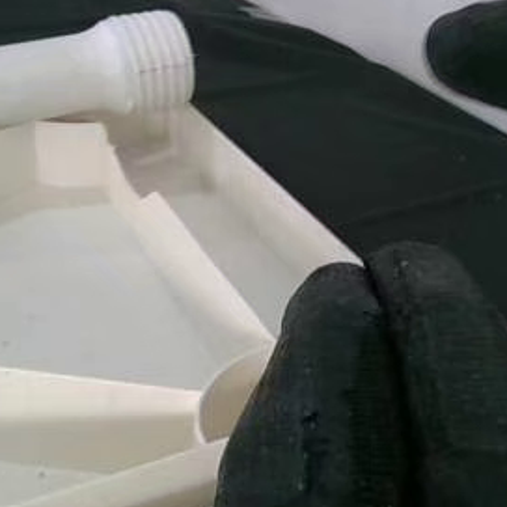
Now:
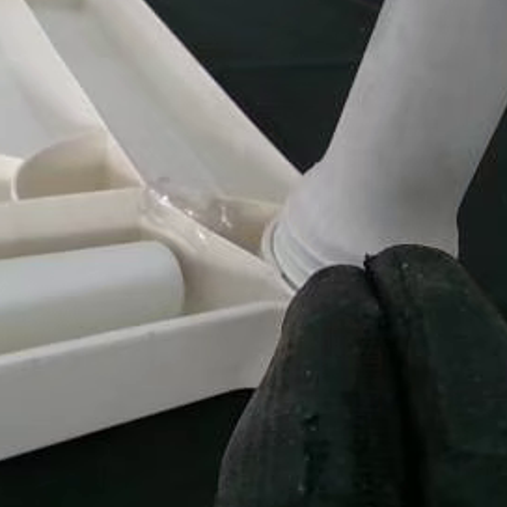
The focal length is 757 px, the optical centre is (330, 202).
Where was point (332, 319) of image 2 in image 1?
on the gripper
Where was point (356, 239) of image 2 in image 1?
out of view
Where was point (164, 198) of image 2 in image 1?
hidden
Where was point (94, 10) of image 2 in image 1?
[220, 190]
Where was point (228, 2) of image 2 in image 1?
[336, 156]
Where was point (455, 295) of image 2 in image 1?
on the gripper
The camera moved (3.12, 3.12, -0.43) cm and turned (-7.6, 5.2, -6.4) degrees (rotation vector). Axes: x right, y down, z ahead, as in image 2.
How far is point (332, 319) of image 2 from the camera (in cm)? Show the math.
Match in image 1: it moves with the camera, so can't triangulate
Estimated depth ≈ 7.9 cm
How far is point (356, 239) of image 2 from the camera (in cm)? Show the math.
Match in image 1: out of view, so can't triangulate
Estimated depth ≈ 20.1 cm
